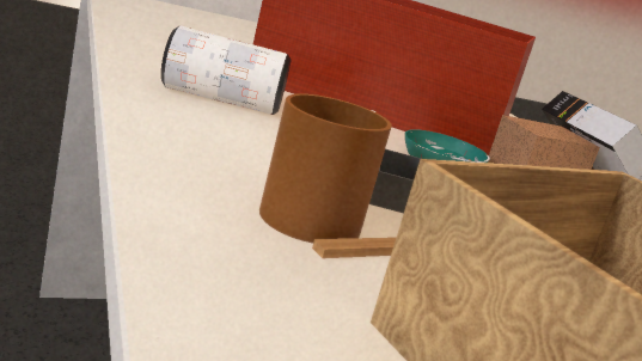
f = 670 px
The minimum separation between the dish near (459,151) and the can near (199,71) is 0.136 m.
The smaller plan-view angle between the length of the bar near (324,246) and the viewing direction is 56 deg.
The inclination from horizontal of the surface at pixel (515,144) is 90 deg.
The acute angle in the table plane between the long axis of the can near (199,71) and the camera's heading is 88 deg.
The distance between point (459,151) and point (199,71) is 0.296 m.
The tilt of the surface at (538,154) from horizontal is 90 deg.
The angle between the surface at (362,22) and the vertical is 0 deg.
